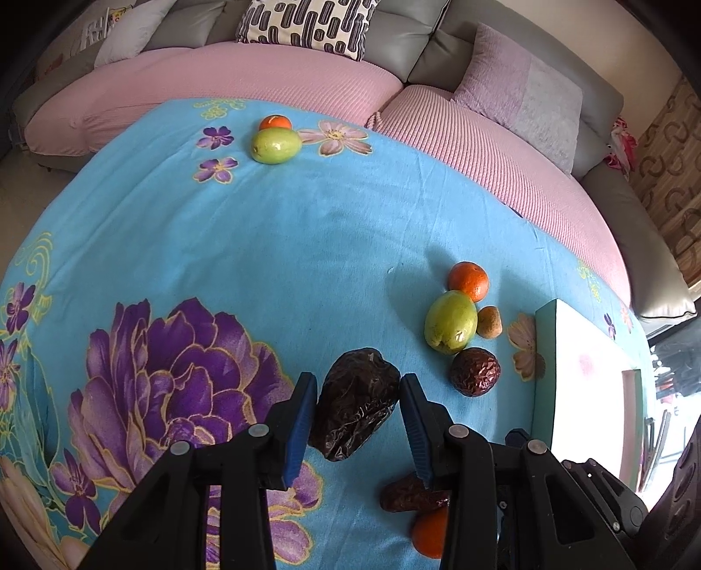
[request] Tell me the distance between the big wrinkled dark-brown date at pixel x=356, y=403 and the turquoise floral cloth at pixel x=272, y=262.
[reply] about 118 mm
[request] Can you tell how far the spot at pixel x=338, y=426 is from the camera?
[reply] about 109 mm
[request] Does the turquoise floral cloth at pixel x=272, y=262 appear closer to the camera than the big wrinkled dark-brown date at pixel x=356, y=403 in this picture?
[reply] no
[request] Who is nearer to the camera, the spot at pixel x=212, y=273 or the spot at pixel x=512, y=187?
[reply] the spot at pixel x=212, y=273
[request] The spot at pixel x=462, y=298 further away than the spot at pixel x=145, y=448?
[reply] yes
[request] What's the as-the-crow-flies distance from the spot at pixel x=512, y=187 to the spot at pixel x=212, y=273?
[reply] about 447 mm
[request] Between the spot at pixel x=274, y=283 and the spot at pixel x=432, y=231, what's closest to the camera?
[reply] the spot at pixel x=274, y=283
